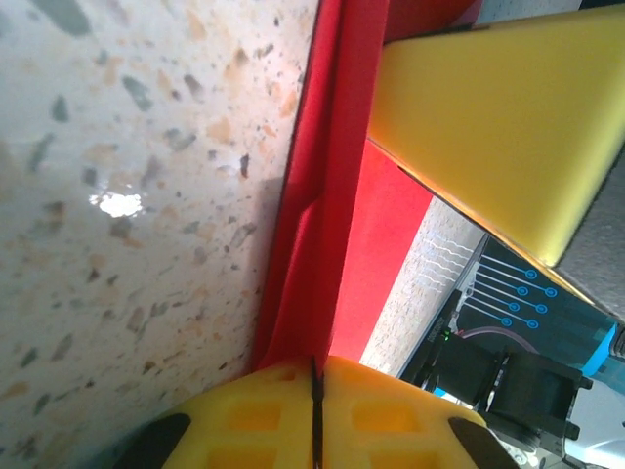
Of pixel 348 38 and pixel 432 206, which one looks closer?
pixel 348 38

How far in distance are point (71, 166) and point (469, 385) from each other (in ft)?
1.426

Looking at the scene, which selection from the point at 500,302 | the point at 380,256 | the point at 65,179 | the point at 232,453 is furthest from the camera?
the point at 500,302

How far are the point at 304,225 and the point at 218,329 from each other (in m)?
0.025

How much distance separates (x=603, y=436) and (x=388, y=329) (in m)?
0.267

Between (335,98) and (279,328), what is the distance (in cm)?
4.9

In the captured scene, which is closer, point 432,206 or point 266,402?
point 266,402

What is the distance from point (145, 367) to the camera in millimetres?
55

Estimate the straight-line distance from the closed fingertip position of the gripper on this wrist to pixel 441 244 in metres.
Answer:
0.180

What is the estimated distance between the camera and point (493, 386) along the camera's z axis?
38.3cm

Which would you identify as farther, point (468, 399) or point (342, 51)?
point (468, 399)

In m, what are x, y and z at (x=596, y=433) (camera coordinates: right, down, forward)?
(0.245, 0.172, 0.326)

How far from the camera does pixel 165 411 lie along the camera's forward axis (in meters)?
0.064

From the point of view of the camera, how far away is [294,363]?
0.082 meters

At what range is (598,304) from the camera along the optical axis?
6.4cm

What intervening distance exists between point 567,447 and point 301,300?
14.93 inches

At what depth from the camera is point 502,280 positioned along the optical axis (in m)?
0.681

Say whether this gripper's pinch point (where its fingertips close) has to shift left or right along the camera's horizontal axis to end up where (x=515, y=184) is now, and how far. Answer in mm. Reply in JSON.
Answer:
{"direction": "right", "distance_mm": 29}

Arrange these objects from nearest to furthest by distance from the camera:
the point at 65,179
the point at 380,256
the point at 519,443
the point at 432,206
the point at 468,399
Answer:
the point at 65,179, the point at 380,256, the point at 432,206, the point at 519,443, the point at 468,399

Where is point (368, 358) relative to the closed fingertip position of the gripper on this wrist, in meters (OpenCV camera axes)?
(0.027, 0.028, 0.098)

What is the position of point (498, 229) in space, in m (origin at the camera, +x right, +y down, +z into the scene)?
(0.029, -0.001, 0.059)

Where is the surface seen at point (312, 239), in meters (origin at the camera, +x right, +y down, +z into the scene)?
(0.000, 0.001, 0.077)

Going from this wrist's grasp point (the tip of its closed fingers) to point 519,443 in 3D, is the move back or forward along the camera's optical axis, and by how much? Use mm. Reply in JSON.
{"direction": "forward", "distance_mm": 258}

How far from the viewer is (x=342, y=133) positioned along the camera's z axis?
0.066 m

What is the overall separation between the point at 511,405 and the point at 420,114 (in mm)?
385

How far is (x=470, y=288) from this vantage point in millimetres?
713

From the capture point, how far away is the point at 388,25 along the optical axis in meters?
0.069
